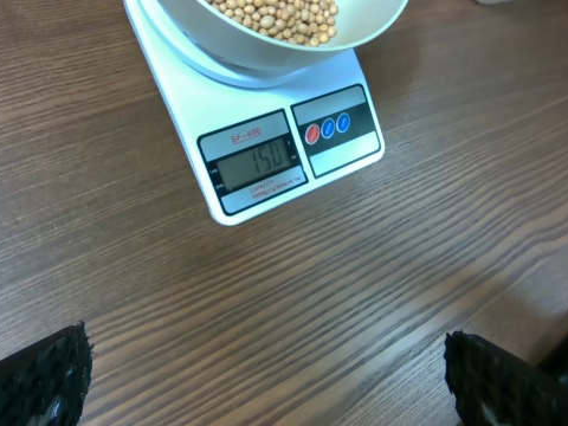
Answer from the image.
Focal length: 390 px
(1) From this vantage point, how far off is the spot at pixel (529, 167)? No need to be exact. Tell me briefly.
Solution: About 40cm.
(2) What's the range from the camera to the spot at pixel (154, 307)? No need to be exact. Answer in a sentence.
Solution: It's about 24cm away.
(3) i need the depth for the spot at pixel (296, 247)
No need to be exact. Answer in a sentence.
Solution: The spot at pixel (296, 247) sits about 29cm away.
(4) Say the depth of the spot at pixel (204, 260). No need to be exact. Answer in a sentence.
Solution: The spot at pixel (204, 260) sits about 26cm away.
